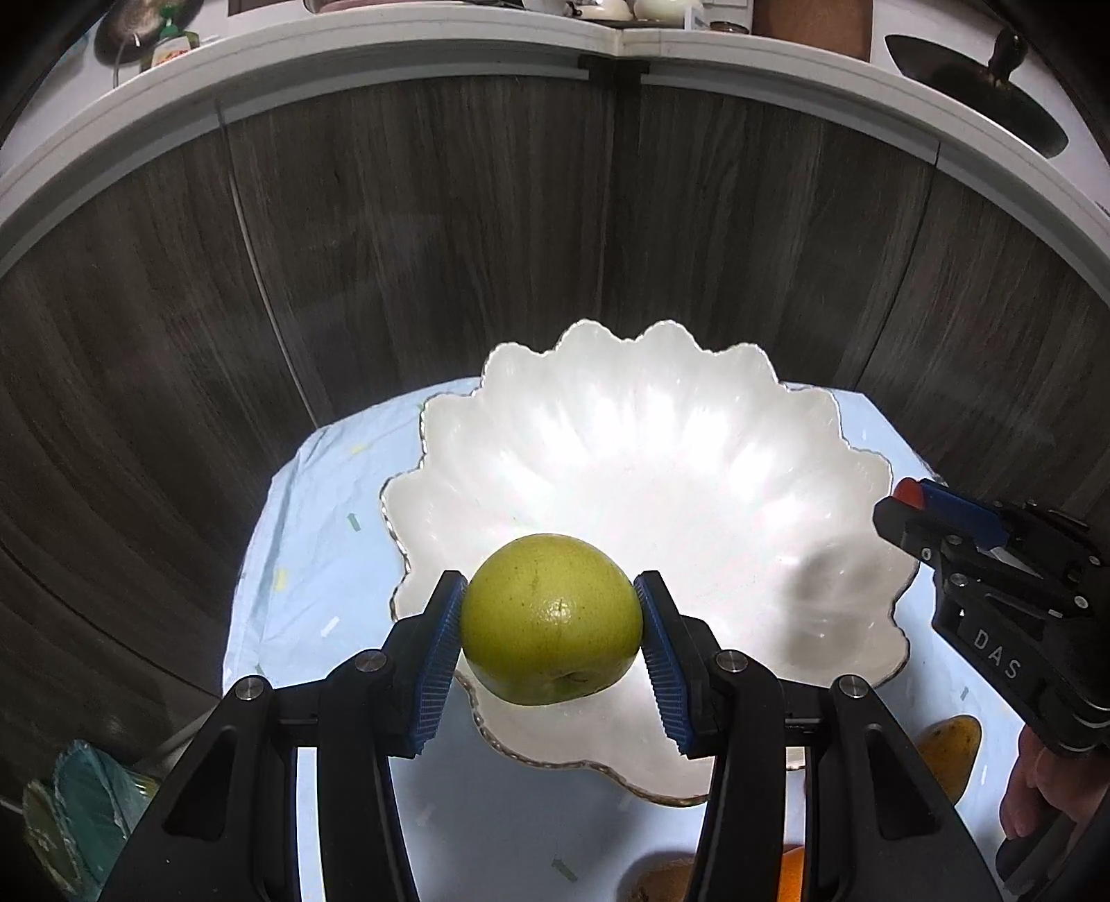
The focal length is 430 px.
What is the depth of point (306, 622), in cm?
20.4
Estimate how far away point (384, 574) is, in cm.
23.1
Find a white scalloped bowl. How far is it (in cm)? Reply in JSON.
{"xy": [625, 445], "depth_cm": 29.0}
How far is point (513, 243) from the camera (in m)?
0.436
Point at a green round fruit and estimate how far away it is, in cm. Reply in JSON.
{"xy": [552, 619], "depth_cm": 9.1}
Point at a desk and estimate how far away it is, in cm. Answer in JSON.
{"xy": [327, 528], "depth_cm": 24.7}
